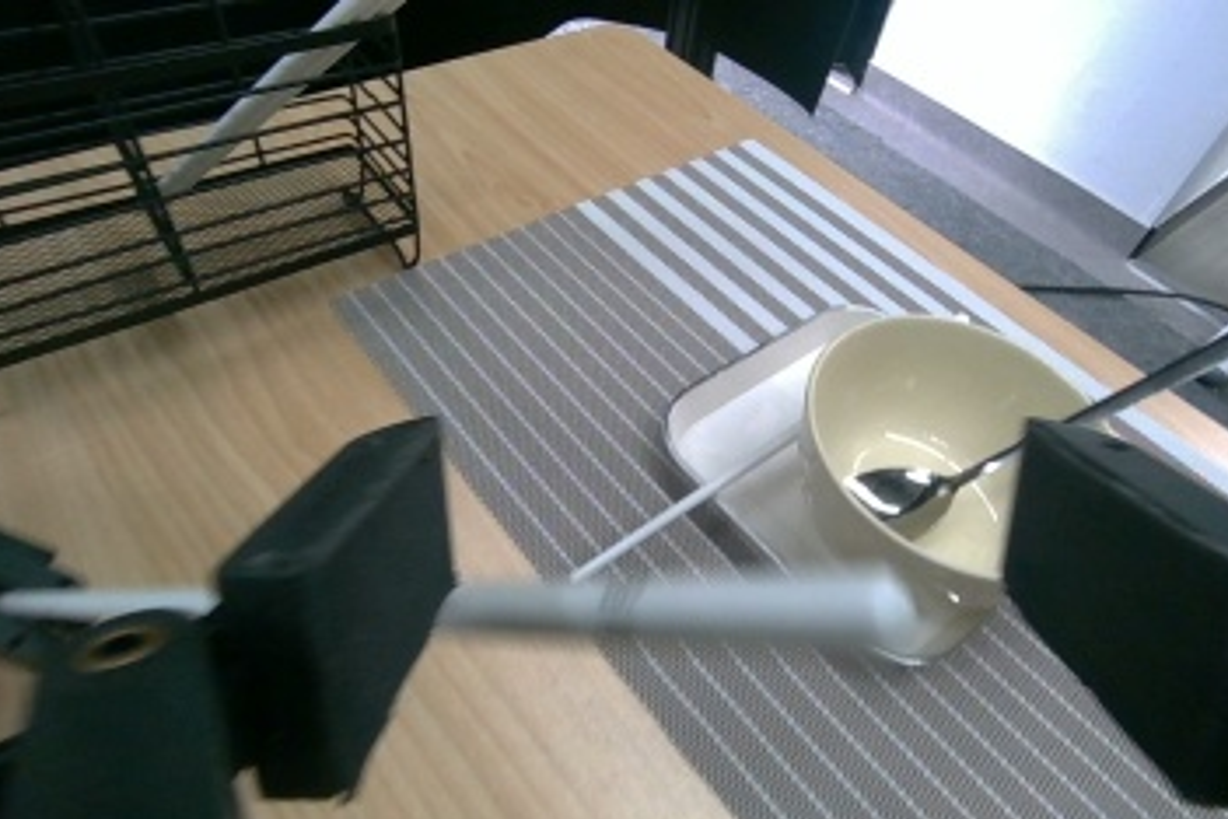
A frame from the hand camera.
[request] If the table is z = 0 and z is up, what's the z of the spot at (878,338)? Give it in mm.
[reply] Roughly 63 millimeters
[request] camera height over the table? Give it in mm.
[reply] Roughly 271 millimeters
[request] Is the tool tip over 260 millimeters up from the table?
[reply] No
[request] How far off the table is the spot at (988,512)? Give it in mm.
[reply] Roughly 18 millimeters
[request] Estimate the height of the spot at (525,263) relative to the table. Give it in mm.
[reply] Roughly 0 millimeters
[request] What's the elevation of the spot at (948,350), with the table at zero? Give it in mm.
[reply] Roughly 58 millimeters
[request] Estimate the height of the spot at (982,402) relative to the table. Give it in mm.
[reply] Roughly 44 millimeters
